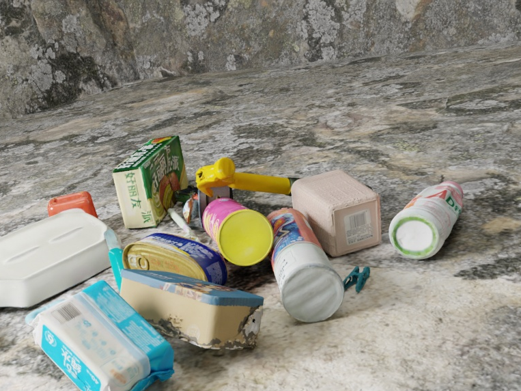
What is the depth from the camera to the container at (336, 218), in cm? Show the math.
Edge pixels: (292, 206), (380, 206)
Real span across the line of sight ≈ 12.5 cm
Span in the image = 380 - 292 = 88 px
Focal length ≈ 630 px
Depth = focal length × real span / span in the image = 630 × 12.5 / 88 = 89.5 cm
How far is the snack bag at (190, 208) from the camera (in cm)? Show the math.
Edge pixels: (196, 193), (188, 223)
Real span across the line of sight ≈ 5.4 cm
Span in the image = √((196 - 188)² + (223 - 193)²) = 31 px
Depth = focal length × real span / span in the image = 630 × 5.4 / 31 = 109.7 cm
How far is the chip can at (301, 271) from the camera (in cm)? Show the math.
Edge pixels: (287, 207), (318, 321)
Real span across the line of sight ≈ 15.0 cm
Span in the image = √((318 - 287)² + (321 - 207)²) = 118 px
Depth = focal length × real span / span in the image = 630 × 15.0 / 118 = 80.1 cm
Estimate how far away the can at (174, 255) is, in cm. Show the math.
Edge pixels: (123, 249), (226, 267)
Real span across the line of sight ≈ 14.0 cm
Span in the image = √((226 - 123)² + (267 - 249)²) = 105 px
Depth = focal length × real span / span in the image = 630 × 14.0 / 105 = 84.0 cm
